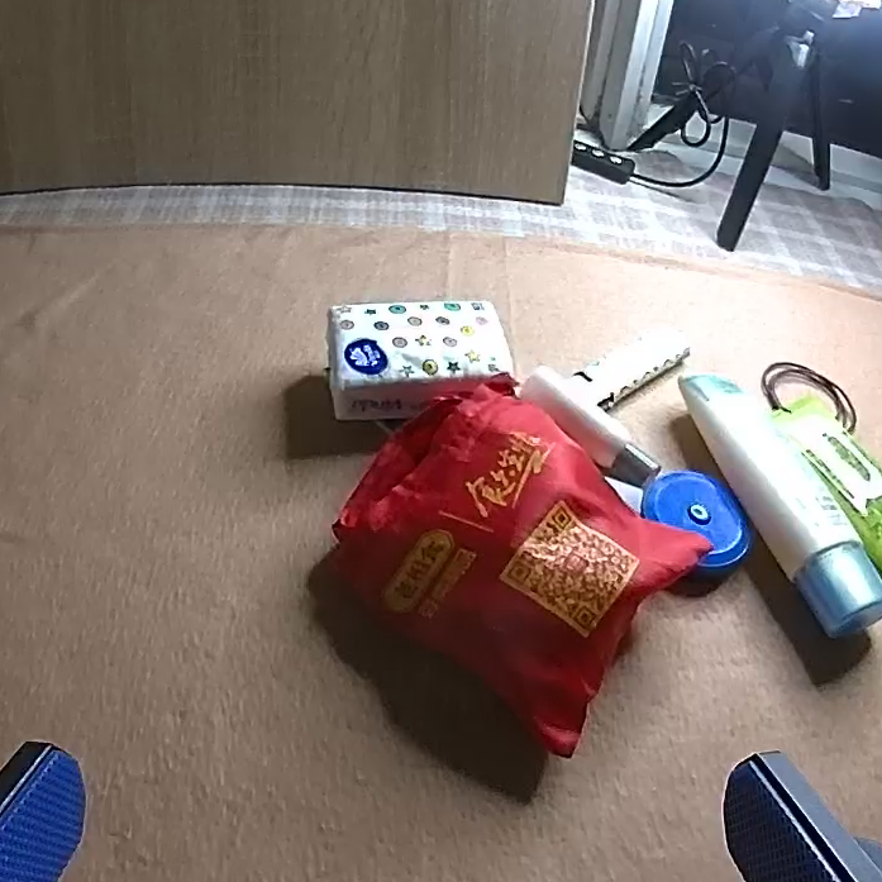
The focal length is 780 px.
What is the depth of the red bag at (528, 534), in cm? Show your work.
Real span ≈ 8.8 cm
Endpoints: (437, 649), (589, 459)
Apparent span = sqrt((589 - 437)^2 + (649 - 459)^2) = 243 px
Depth = focal length * real span / apparent span = 780 * 8.8 / 243 = 28.2 cm
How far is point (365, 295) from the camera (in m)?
0.402
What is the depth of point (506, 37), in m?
0.403
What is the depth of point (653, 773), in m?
0.257
